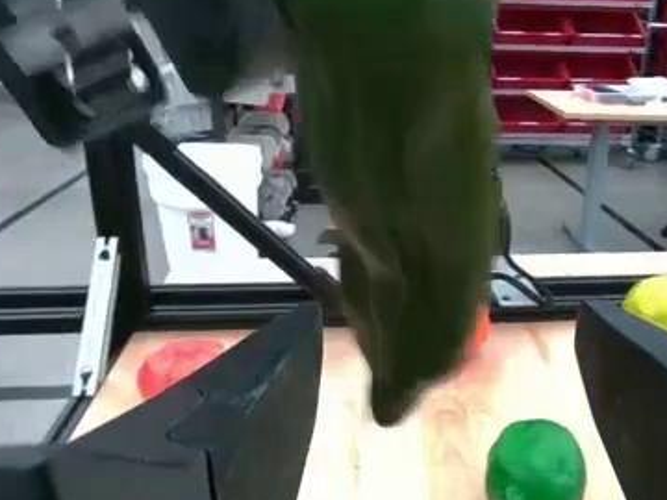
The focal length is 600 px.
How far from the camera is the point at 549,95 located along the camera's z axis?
2.639 m

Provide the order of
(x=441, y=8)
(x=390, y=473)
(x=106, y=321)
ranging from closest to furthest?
(x=441, y=8), (x=390, y=473), (x=106, y=321)

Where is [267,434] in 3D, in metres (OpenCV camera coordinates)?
(-0.008, 0.023, 0.076)

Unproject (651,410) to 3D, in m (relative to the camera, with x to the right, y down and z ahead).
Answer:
(0.043, 0.021, 0.077)

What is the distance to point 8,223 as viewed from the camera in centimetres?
319.6

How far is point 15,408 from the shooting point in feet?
6.059

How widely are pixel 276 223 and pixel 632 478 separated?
280.6cm

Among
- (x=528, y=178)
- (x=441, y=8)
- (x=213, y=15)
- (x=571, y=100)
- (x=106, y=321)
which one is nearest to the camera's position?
(x=441, y=8)

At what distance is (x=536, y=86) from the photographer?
12.674 ft

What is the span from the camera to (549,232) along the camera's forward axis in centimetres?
299.6

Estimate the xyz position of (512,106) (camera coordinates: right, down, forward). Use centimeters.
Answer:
(122.1, -97.9, 393.4)

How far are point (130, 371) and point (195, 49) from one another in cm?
48.0

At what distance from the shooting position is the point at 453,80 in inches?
3.11

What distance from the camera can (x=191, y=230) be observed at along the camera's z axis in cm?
226.8

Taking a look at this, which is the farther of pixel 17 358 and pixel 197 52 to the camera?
pixel 17 358

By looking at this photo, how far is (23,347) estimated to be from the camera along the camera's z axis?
2151 millimetres

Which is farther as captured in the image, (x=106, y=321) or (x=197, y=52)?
(x=106, y=321)

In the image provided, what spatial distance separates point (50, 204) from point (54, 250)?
2.274 ft

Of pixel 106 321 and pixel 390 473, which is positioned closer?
pixel 390 473

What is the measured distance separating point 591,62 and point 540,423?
4108 millimetres

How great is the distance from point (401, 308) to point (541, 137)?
13.953 ft

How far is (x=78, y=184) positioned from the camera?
375.5 centimetres

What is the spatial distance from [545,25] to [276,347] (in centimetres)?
433.2
